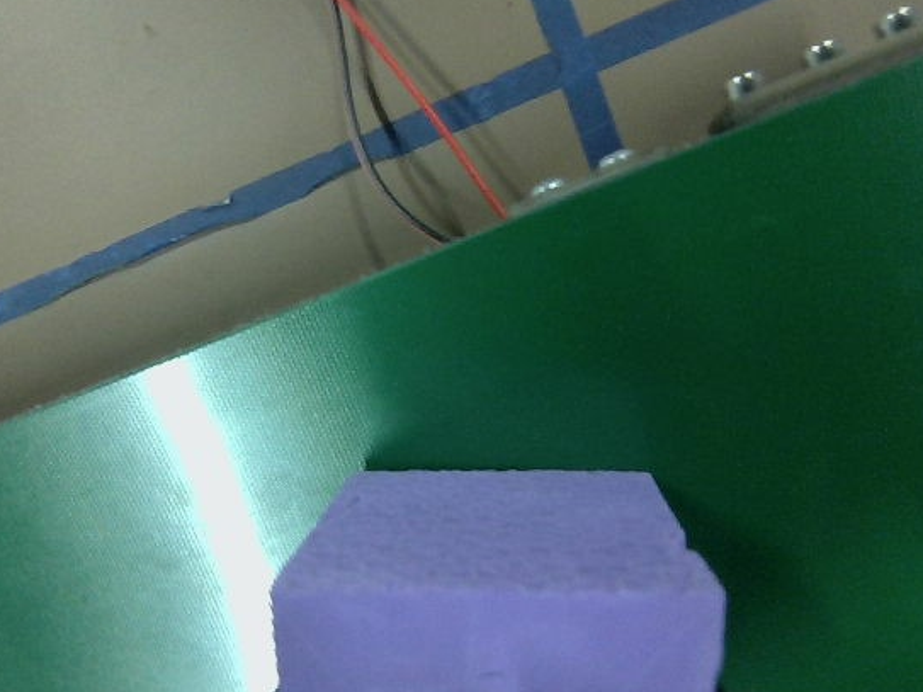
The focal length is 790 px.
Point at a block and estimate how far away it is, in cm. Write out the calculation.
Location: (480, 623)
Edge pixels: (276, 623), (723, 623)
Apparent span = 723 - 276 = 447 px
True span: about 6.2 cm
Distance from the camera = focal length * true span / apparent span = 790 * 6.2 / 447 = 11.0 cm
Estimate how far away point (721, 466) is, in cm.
15.4
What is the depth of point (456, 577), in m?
0.113
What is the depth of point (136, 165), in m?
0.262
